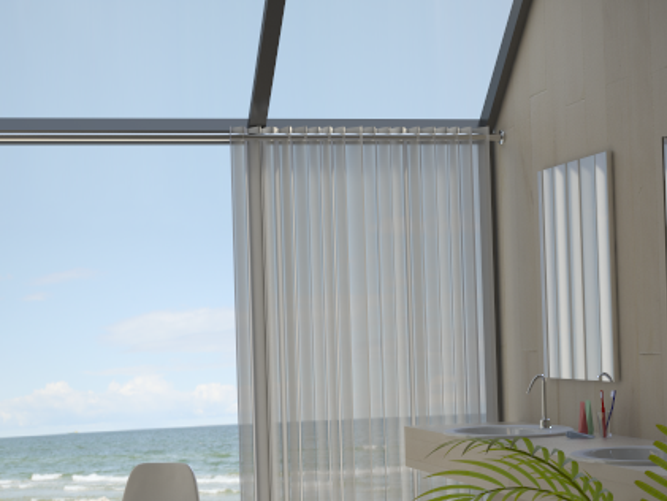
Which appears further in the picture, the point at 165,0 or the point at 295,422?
the point at 165,0

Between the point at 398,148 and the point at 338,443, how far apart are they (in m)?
1.34

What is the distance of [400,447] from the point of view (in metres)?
6.21

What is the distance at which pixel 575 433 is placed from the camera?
17.2 ft

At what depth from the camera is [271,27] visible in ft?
19.5

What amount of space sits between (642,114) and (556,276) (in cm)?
92

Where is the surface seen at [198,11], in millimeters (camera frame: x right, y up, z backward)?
(-1587, 2796, -16534)

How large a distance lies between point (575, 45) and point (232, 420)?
1116cm

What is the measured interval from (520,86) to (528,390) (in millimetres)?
1414

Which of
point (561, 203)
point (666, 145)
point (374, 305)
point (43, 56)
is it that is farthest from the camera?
point (43, 56)

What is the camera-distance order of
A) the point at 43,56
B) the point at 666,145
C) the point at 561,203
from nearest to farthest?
the point at 666,145 → the point at 561,203 → the point at 43,56

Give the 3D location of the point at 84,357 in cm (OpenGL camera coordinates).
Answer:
(-288, -124, -1609)

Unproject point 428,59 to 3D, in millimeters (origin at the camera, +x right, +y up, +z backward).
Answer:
(1100, 2220, -16550)

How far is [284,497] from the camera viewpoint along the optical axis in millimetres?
6074

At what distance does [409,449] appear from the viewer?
20.0 feet

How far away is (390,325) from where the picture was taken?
6259 millimetres

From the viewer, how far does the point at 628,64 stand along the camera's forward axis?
525 centimetres

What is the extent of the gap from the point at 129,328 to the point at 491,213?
10233 mm

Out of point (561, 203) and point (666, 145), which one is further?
point (561, 203)

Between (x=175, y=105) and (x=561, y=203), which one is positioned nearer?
(x=561, y=203)

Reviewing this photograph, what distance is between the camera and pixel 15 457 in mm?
15850

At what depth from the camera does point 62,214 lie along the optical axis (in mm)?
16145

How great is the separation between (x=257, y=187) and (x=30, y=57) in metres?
10.7
